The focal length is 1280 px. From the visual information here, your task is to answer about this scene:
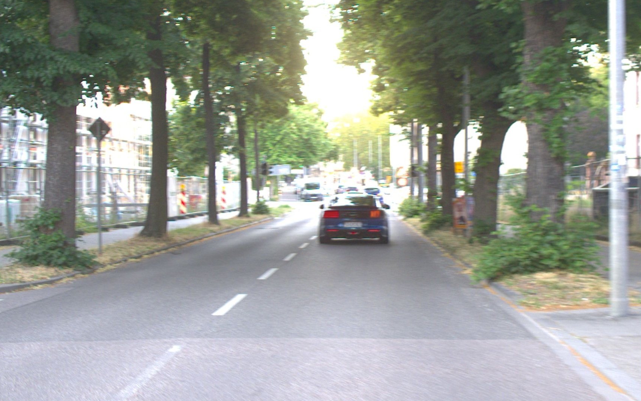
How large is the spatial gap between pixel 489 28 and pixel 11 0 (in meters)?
10.3

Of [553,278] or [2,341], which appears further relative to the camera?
[553,278]

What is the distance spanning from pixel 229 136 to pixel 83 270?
36534mm

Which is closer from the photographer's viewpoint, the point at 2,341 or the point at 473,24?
the point at 2,341

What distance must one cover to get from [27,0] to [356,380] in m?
17.0

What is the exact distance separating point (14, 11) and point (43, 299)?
265 inches

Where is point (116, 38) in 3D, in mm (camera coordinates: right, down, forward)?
(-3810, -2994, 23890)

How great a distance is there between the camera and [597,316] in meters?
14.2

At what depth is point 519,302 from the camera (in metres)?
16.0

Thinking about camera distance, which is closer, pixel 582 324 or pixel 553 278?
pixel 582 324

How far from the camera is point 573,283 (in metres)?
17.6

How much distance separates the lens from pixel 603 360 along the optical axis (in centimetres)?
1069

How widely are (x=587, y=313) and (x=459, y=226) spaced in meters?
26.1

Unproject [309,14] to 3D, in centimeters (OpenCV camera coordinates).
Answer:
(-44, -698, 4844)

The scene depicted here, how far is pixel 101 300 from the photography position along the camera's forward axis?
17.5 m

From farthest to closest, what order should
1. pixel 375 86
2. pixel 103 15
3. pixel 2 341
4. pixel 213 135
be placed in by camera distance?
pixel 375 86, pixel 213 135, pixel 103 15, pixel 2 341

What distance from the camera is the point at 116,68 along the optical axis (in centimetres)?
2365

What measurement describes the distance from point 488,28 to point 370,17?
9.46 m

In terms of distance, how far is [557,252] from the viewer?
713 inches

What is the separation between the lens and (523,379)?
980 cm

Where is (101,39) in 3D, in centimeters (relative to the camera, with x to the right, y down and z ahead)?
(-415, -302, 2426)

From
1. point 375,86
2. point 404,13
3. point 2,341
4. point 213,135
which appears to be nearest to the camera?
point 2,341

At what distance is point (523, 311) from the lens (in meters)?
15.3
